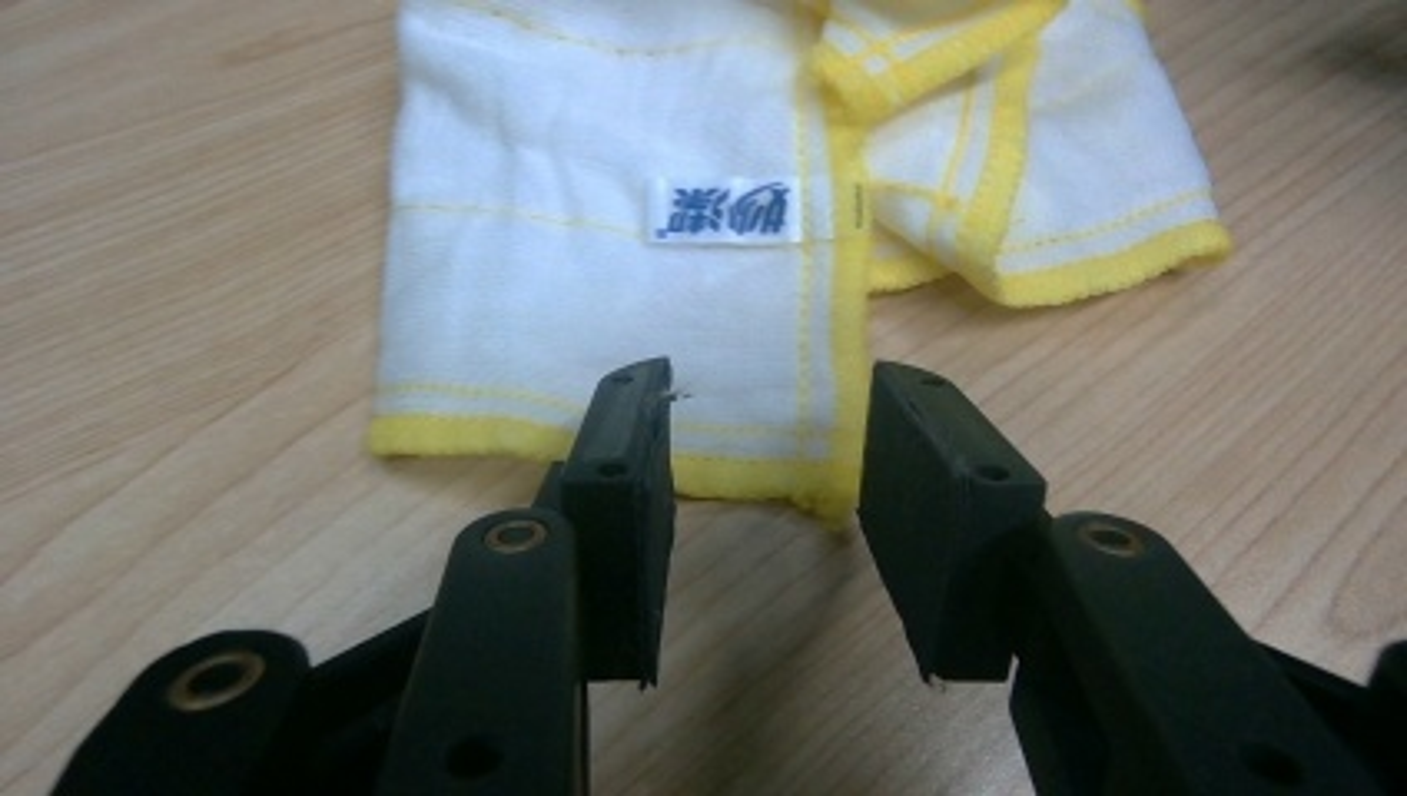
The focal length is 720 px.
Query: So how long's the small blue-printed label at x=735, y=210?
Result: ~0.026 meters
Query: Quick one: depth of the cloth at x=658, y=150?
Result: ~0.136 meters
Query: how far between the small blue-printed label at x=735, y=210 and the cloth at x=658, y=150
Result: ~0.020 meters
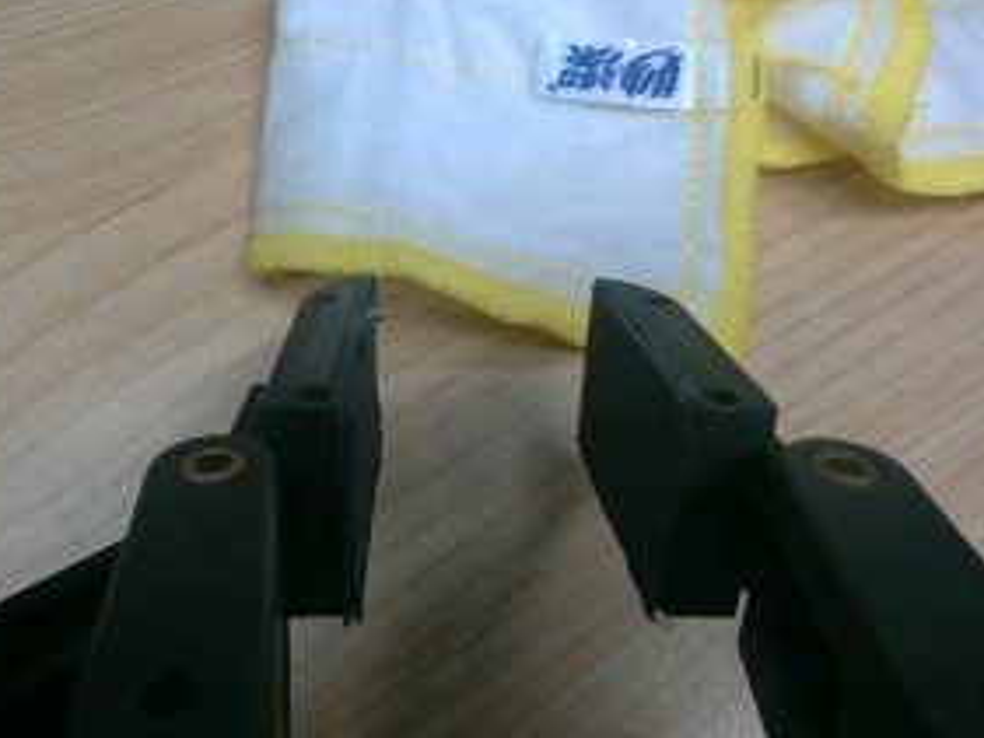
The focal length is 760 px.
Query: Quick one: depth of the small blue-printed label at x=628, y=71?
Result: ~0.136 meters
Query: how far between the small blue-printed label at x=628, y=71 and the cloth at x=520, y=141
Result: ~0.025 meters
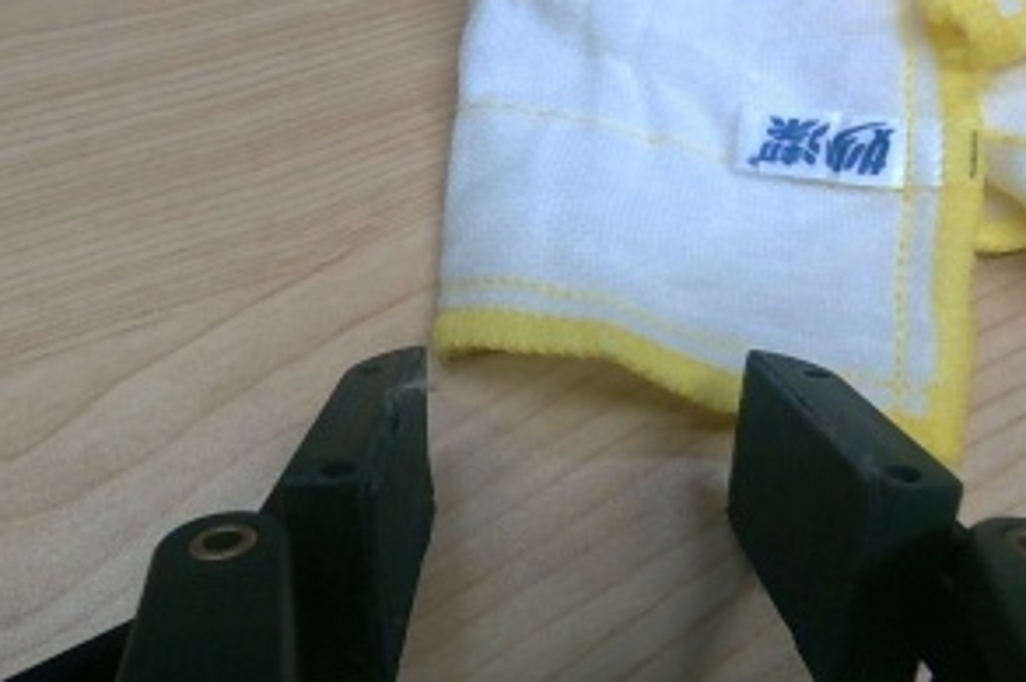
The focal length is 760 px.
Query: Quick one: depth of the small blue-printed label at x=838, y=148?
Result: ~0.127 meters
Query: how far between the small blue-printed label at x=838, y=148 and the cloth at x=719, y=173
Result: ~0.021 meters
